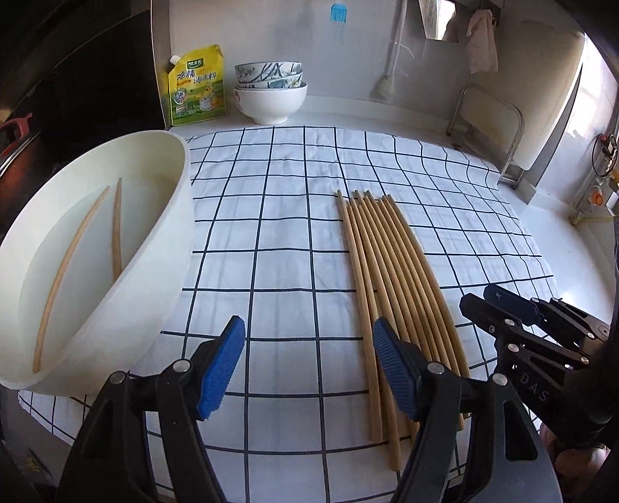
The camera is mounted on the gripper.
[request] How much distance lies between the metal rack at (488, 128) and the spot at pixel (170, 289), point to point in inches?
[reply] approx. 23.1 in
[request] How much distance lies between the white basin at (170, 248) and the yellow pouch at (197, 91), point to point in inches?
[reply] approx. 17.3 in
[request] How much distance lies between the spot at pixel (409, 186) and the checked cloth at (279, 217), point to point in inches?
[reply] approx. 7.1 in
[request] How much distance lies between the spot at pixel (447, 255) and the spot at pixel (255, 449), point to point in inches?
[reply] approx. 9.4 in
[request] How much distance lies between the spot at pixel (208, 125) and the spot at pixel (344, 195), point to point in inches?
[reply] approx. 13.1 in
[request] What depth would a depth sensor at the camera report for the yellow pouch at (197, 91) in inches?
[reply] approx. 14.1 in
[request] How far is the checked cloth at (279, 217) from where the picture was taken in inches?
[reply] approx. 8.9 in
